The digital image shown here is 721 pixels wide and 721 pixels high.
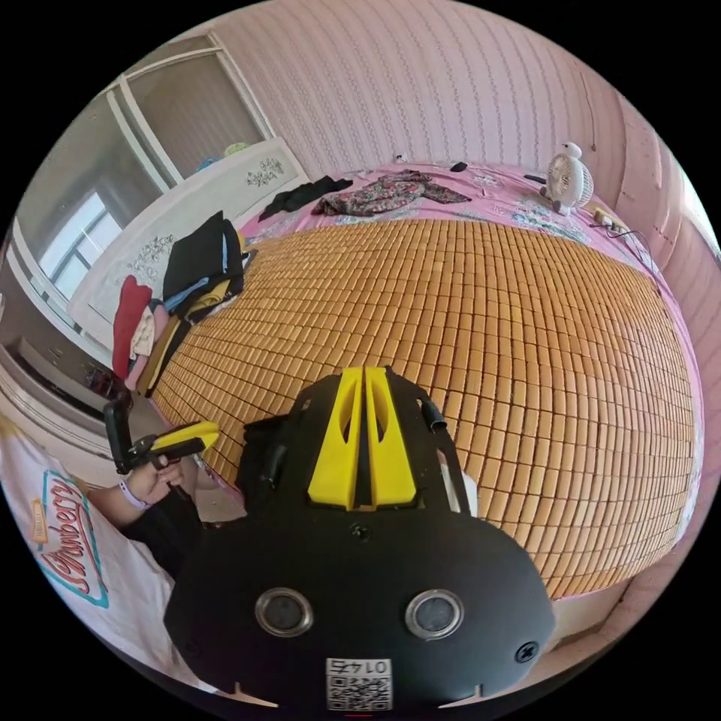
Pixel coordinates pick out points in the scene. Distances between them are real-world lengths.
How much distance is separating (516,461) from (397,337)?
25.3cm

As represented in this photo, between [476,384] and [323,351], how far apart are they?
0.254 metres

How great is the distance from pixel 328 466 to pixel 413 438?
0.106 feet

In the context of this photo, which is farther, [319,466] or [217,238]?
[217,238]

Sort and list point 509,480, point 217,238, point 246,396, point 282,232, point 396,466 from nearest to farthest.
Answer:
point 396,466 → point 509,480 → point 246,396 → point 217,238 → point 282,232

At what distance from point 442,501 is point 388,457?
0.023 metres

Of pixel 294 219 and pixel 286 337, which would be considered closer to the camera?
pixel 286 337

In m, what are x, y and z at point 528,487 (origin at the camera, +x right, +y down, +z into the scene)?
(0.208, 0.146, 0.181)

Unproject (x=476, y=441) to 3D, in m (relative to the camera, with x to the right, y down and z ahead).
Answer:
(0.148, 0.092, 0.230)

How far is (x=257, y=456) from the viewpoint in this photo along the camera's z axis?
0.978 ft

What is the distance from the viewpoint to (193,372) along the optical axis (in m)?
0.469

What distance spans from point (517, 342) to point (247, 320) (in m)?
0.585

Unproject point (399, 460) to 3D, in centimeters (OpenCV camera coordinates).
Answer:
(1.5, 3.2, 6.8)

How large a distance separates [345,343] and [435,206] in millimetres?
588

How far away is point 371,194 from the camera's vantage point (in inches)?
25.35

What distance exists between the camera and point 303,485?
0.060 m

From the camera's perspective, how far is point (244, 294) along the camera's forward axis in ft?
1.880

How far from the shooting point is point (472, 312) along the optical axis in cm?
32.7

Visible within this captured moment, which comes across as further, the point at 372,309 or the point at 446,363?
the point at 372,309

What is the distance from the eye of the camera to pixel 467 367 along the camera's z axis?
280 mm

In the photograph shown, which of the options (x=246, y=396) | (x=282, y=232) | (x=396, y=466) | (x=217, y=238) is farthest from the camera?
(x=282, y=232)

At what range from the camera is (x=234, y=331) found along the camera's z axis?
489mm

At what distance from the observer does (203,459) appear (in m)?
0.332
